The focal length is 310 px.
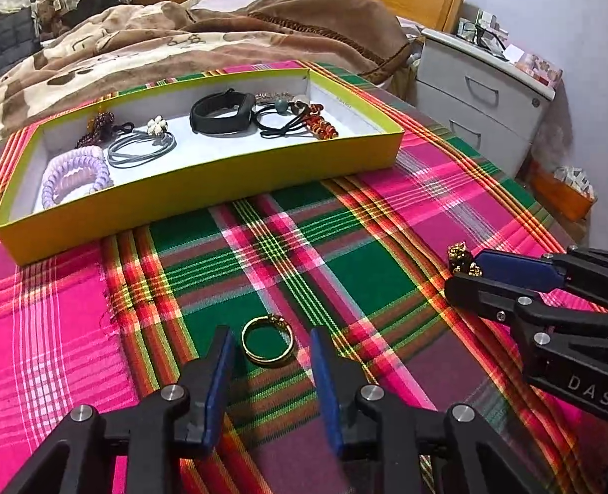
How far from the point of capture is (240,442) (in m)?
0.097

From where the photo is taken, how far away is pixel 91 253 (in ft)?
0.468

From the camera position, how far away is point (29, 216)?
112 mm

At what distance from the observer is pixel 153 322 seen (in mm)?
123

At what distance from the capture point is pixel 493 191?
239 millimetres

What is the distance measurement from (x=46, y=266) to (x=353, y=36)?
2.897 feet

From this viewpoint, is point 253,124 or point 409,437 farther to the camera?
point 253,124

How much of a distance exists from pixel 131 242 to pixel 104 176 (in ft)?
0.203

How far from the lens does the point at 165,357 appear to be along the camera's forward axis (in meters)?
0.114

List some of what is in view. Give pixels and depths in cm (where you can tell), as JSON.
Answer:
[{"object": "bells", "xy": [462, 255], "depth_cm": 16.4}, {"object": "brown blanket", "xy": [189, 35], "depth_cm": 72.6}, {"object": "yellow box", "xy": [199, 190], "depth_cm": 16.3}, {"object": "small gold ring", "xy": [267, 360]}]

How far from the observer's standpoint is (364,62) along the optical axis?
0.666 m

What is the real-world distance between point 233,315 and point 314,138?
0.170 meters

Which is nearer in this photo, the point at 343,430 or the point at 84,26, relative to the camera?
the point at 343,430

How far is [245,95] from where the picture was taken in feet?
0.815

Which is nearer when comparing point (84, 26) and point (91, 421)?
point (91, 421)

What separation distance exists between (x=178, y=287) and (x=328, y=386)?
0.290 ft

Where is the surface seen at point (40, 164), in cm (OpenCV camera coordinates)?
(-22.1, -7.3, 18.2)

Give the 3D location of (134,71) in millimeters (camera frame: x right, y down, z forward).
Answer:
(-350, -378, 499)
